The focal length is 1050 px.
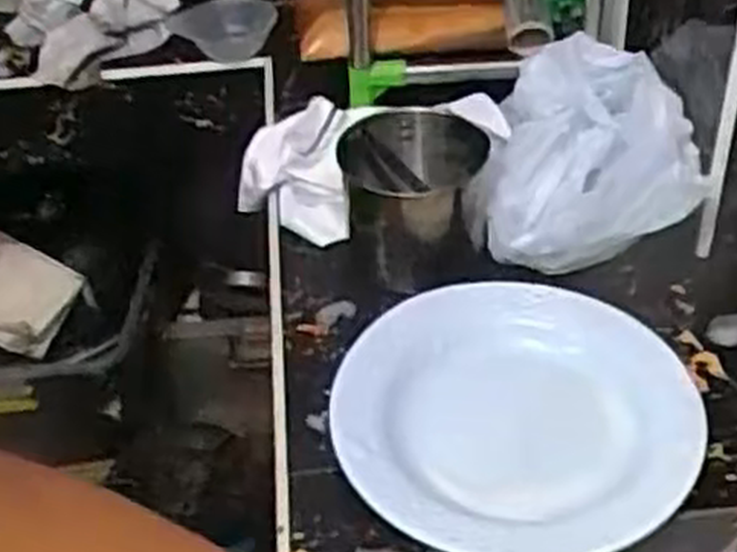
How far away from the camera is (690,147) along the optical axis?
0.86m

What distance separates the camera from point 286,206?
38.71 inches

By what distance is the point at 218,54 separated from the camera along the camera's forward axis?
1.19 m

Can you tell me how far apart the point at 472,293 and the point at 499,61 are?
281 mm

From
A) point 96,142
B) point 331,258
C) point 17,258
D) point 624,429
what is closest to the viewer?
point 624,429

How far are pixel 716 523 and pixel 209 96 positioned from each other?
73.5cm

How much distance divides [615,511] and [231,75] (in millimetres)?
717

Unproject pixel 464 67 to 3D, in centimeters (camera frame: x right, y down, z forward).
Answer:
(9.3, -20.1, 100.6)

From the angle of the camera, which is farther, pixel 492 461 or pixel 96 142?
pixel 96 142

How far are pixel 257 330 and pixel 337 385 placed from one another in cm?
106.7

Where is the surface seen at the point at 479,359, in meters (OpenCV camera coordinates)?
(0.085, 0.063, 0.798)

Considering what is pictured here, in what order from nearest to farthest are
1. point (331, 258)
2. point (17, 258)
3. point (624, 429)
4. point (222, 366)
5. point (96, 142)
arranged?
point (624, 429), point (331, 258), point (96, 142), point (17, 258), point (222, 366)

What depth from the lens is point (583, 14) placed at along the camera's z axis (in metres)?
1.02

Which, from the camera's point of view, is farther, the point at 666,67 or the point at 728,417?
the point at 666,67

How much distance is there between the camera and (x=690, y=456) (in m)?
0.70

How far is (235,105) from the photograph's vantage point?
1.20m

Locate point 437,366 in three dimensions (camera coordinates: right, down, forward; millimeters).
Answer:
(52, 69, 797)

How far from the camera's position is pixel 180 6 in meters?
1.22

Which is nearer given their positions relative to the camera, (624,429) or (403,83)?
(624,429)

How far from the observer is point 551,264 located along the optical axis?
87.7 cm

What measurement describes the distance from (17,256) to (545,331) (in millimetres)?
1003

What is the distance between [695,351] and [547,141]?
23.0cm

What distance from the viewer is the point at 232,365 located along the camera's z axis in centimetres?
186.8
